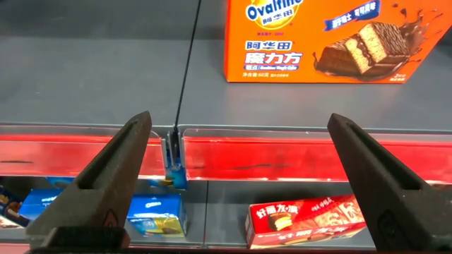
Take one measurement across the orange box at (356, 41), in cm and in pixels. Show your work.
Actual size ≈ 18.7 cm
Edge pixels: (225, 41), (437, 41)
Size in pixels = 437 - 225 = 212 px
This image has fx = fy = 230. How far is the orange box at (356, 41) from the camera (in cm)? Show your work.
Distance from the camera = focal length × actual size / size in pixels = 230 × 18.7 / 212 = 20.3 cm
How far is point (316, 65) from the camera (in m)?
0.219
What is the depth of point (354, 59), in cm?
21.5
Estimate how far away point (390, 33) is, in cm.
19.6
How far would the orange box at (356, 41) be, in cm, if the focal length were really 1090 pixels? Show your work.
Distance from the camera = focal length × actual size / size in pixels = 1090 × 18.7 / 212 = 96.1 cm
